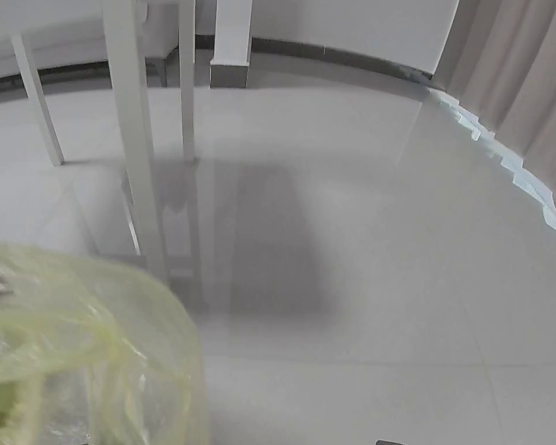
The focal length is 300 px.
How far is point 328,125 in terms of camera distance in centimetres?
98.9

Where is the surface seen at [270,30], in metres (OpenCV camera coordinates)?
(-0.013, -1.092, 1.641)

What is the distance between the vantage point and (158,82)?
115.0 centimetres

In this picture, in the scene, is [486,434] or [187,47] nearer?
[486,434]

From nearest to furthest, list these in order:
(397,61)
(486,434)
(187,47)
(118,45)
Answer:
1. (118,45)
2. (486,434)
3. (187,47)
4. (397,61)

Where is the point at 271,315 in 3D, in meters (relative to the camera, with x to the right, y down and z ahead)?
(-0.008, 0.130, 0.416)

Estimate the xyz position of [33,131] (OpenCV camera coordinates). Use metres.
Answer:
(-0.749, -0.336, 0.781)

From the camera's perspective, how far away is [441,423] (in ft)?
1.081

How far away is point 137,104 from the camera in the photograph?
0.820 feet

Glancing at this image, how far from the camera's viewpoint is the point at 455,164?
0.988 metres

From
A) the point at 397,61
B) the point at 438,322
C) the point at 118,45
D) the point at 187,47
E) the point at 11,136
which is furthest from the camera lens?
the point at 397,61

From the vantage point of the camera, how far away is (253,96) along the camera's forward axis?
1.107 metres

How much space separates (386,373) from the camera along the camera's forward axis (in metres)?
0.375

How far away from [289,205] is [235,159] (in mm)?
202

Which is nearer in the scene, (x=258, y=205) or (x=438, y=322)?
(x=438, y=322)

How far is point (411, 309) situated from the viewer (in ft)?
1.543

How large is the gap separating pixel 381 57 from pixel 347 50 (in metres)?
0.209

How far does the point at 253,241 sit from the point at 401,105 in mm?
1202

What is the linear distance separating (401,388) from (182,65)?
664 millimetres

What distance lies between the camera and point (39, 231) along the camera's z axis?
1.543 ft

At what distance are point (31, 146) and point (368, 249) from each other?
0.922 meters

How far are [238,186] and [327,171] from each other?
23.4 centimetres
